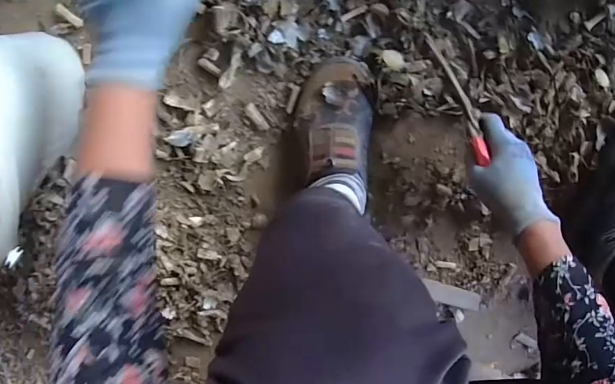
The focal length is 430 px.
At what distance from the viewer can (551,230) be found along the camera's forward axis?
383mm

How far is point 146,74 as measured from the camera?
312 millimetres

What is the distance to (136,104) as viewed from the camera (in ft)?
1.024

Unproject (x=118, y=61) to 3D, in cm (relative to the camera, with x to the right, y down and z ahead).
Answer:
(-14.5, -10.7, 30.5)

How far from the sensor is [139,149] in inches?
12.37

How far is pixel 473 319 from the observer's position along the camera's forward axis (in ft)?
2.245

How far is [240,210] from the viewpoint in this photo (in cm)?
61.6

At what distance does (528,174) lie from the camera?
41.3 cm

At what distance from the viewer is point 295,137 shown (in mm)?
536

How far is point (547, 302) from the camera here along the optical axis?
13.66 inches
